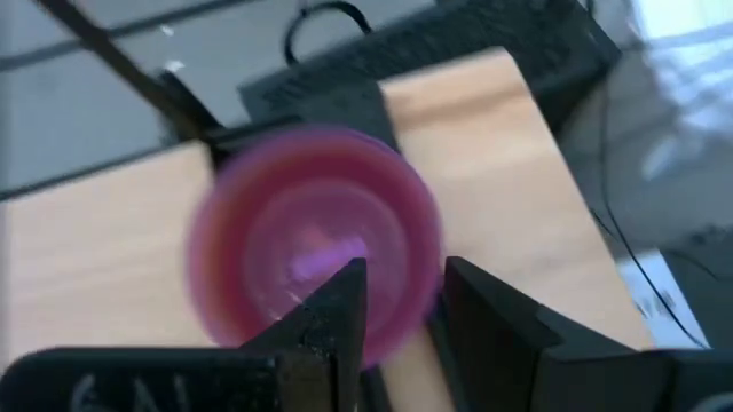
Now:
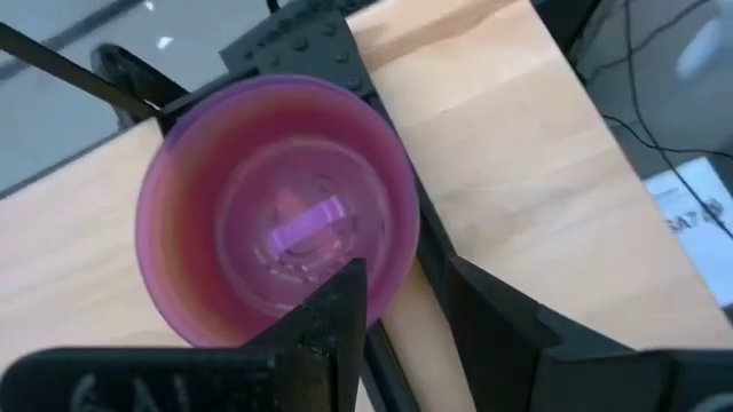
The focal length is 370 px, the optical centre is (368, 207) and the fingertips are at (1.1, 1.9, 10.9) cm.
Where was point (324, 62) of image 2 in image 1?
[361, 119]
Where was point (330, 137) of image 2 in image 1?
[360, 184]
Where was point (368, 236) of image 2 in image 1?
[382, 278]
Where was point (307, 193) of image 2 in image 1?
[331, 231]
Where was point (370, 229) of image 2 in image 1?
[388, 270]
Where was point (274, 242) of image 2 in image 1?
[296, 269]
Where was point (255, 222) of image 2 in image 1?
[282, 249]
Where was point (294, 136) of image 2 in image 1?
[329, 179]
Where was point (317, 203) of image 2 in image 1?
[340, 240]
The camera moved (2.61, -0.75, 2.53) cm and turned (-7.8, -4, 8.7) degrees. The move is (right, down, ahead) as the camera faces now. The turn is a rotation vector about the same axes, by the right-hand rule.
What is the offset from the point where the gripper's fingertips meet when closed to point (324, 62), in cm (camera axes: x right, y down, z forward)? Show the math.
In image 1: (361, 119)
Lens distortion: small
Without the rotation = (361, 119) rotated by (7.8, 4, -8.7) degrees = (369, 64)
Parallax in x = 369 - 324 = 45 px
Pixels from centre = 369 - 368 = 1 px
Depth = (focal length * move right - pixels from centre * move ahead) / parallax = (370 * 2.61 - 1 * 2.53) / 45 = (965.7 - 2.53) / 45 = 963.17 / 45 = 21.4 cm
Right of the camera = (x - centre x) * depth / focal length = (324 - 368) * 21.4 / 370 = -2.5 cm
Down from the camera = (y - centre y) * depth / focal length = (62 - 207) * 21.4 / 370 = -8.4 cm
Offset = (right, down, depth) - fingertips = (-2.5, -8.4, 21.4) - (1.1, 1.9, 10.9) = (-3.6, -10.3, 10.5) cm
Between the fingers? no
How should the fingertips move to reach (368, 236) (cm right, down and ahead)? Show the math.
In image 1: (382, 278)
Lens distortion: small
Without the rotation = (382, 278) rotated by (7.8, 4, -8.7) degrees = (414, 222)
Parallax in x = 414 - 368 = 46 px
Pixels from centre = 414 - 368 = 46 px
Depth = (focal length * move right - pixels from centre * move ahead) / parallax = (370 * 2.61 - 46 * 2.53) / 46 = (965.7 - 116.38) / 46 = 849.32 / 46 = 18.5 cm
Right of the camera = (x - centre x) * depth / focal length = (368 - 368) * 18.5 / 370 = 0.0 cm
Down from the camera = (y - centre y) * depth / focal length = (236 - 207) * 18.5 / 370 = 1.4 cm
Offset = (right, down, depth) - fingertips = (0.0, 1.4, 18.5) - (1.1, 1.9, 10.9) = (-1.1, -0.5, 7.6) cm
Between the fingers? no
